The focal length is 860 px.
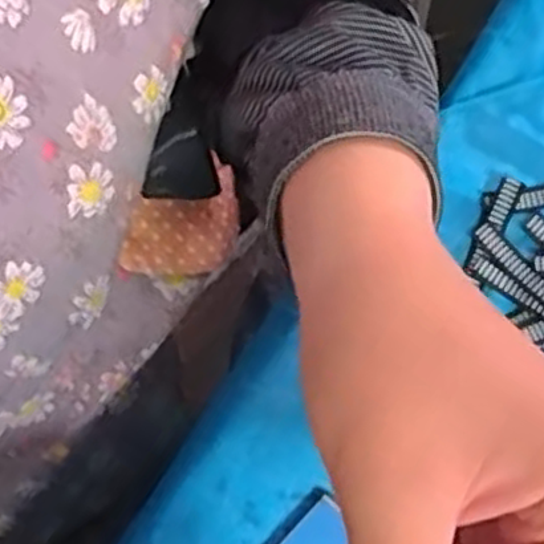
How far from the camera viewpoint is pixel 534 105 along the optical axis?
35.1 centimetres

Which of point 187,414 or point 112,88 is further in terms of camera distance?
point 187,414

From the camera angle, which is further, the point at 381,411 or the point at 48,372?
the point at 48,372

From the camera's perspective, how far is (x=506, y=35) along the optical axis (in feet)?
1.181

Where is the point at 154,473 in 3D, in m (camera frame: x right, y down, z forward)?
(-0.065, 0.112, 0.491)

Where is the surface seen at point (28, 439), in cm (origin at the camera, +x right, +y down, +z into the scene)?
(-9.1, 6.2, 33.0)

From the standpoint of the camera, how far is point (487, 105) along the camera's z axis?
35.3 centimetres

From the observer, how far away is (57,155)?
0.254 metres

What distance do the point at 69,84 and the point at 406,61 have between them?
104 mm

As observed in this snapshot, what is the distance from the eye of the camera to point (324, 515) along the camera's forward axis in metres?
0.318

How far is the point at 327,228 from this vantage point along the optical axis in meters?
0.230

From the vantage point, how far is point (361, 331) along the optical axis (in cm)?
21.0

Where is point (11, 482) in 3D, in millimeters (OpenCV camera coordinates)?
(-115, 93, 392)

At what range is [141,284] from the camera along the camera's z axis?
371 mm

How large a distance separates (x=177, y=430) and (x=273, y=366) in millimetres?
166

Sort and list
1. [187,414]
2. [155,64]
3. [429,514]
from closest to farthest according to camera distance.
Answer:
[429,514] → [155,64] → [187,414]

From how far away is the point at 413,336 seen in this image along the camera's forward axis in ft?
0.688

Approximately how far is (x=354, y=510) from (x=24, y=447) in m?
0.175

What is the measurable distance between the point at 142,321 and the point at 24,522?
0.124 metres

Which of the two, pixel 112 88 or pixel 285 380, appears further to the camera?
pixel 285 380

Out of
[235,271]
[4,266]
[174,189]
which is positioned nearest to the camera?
[4,266]

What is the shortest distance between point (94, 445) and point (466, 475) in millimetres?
256

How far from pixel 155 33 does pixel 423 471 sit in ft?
0.539
